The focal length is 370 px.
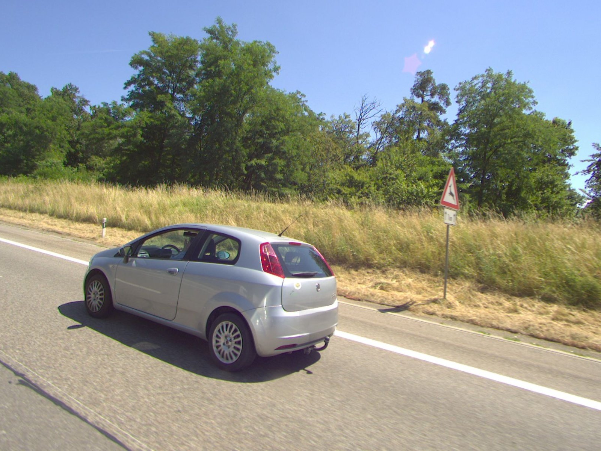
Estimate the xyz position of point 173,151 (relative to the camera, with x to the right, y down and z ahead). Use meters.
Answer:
(-11.34, -6.34, 33.75)

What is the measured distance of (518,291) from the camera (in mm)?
9519

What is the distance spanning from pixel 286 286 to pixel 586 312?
28.4ft

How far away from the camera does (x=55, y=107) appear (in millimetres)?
60575

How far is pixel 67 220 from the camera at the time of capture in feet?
73.3

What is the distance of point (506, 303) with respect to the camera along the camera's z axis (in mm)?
9155

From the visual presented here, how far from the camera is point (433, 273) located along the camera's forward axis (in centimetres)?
1103

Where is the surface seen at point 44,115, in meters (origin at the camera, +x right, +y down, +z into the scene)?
(-39.49, -16.28, 59.06)

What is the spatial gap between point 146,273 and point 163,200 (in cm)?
1679

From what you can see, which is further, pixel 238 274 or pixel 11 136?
pixel 11 136

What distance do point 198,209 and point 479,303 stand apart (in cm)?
1368

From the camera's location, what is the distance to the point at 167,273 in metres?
4.53

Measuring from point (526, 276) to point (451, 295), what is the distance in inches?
83.1

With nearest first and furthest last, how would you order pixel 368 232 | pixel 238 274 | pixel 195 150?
pixel 238 274
pixel 368 232
pixel 195 150

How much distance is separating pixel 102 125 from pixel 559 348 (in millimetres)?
37548

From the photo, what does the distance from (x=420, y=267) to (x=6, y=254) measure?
38.7 feet

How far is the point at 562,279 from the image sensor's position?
9.37 metres

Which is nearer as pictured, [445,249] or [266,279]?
[266,279]

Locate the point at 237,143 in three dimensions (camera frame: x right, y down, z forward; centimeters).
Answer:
(-530, -665, 3157)

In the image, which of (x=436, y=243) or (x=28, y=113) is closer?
(x=436, y=243)

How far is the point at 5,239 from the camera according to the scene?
46.4 ft

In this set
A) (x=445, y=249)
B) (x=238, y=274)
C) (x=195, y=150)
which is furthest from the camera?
(x=195, y=150)

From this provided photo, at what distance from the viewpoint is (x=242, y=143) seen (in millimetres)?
31208
